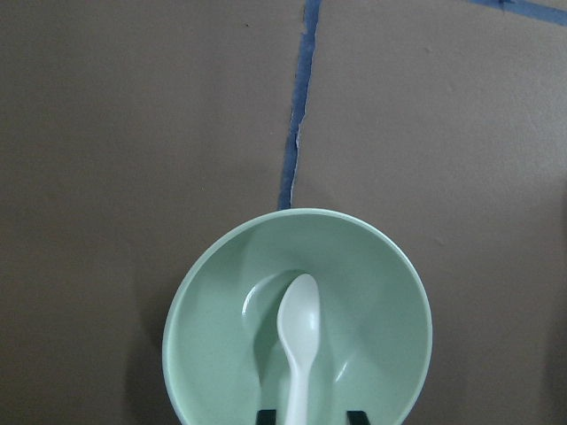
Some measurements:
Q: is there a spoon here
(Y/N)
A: Y.
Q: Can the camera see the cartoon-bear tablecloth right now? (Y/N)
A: N.
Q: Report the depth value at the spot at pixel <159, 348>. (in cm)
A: 24.6 centimetres.
